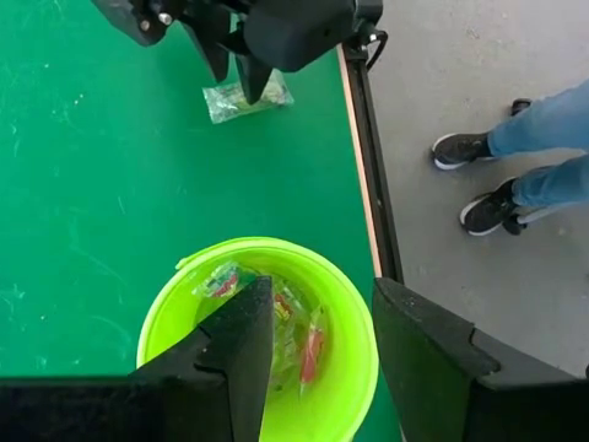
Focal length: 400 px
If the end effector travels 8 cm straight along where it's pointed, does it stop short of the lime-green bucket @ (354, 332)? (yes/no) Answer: Yes
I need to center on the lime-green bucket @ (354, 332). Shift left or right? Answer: right
